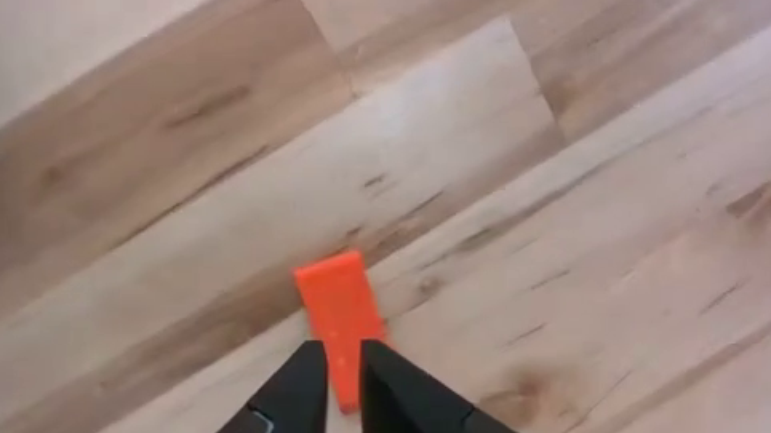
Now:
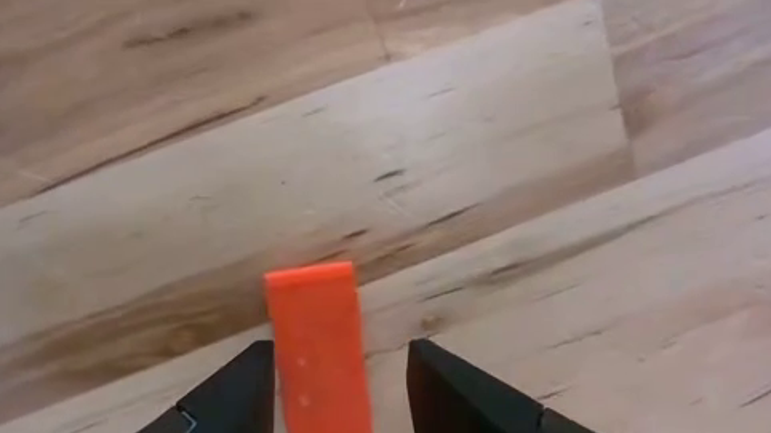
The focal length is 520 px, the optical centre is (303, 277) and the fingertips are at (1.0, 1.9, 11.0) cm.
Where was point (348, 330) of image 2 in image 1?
[364, 305]
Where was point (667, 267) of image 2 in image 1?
[611, 209]
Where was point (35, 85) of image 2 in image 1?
[108, 168]
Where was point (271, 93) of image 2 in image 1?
[271, 141]
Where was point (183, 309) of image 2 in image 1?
[238, 309]
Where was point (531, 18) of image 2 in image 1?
[457, 44]
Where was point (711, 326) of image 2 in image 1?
[660, 251]
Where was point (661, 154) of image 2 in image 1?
[584, 123]
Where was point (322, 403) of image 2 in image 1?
[354, 362]
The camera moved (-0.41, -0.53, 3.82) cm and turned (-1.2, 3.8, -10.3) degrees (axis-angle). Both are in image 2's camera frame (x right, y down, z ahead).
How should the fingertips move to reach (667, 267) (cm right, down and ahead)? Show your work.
Same point in image 1: (611, 209)
Lens distortion: small
Corrected for the turn = (611, 209) rotated by (1.2, -3.8, 10.3) degrees = (575, 252)
Shift in x = 575 − 667 = -92 px
Pixels from centre = 575 − 303 = 272 px
Depth = (focal length × move right − pixels from centre × move ahead) ÷ shift = (520 × (-0.41) − 272 × 3.82) ÷ (-92) = (-213.2 − 1039.04) ÷ (-92) = -1252.24 ÷ (-92) = 13.6 cm
Right of the camera = (x − centre x) × depth ÷ focal length = (667 − 303) × 13.6 ÷ 520 = 9.5 cm
Down from the camera = (y − centre y) × depth ÷ focal length = (267 − 277) × 13.6 ÷ 520 = -0.3 cm
Offset = (right, down, depth) − fingertips = (9.5, -0.3, 13.6) − (1.0, 1.9, 11.0) = (8.5, -2.2, 2.6) cm
Between the fingers? no
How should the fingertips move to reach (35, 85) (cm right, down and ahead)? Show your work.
Same point in image 1: (108, 168)
Lens distortion: small
Corrected for the turn = (108, 168) rotated by (1.2, -3.8, 10.3) degrees = (91, 116)
Shift in x = 91 − 35 = 56 px
Pixels from centre = 91 − 303 = -212 px
Depth = (focal length × move right − pixels from centre × move ahead) ÷ shift = (520 × (-0.41) − (-212) × 3.82) ÷ 56 = (-213.2 − (-809.84)) ÷ 56 = 596.64 ÷ 56 = 10.7 cm
Right of the camera = (x − centre x) × depth ÷ focal length = (35 − 303) × 10.7 ÷ 520 = -5.5 cm
Down from the camera = (y − centre y) × depth ÷ focal length = (85 − 277) × 10.7 ÷ 520 = -4.0 cm
Offset = (right, down, depth) − fingertips = (-5.5, -4.0, 10.7) − (1.0, 1.9, 11.0) = (-6.5, -5.9, -0.3) cm
Between the fingers? no
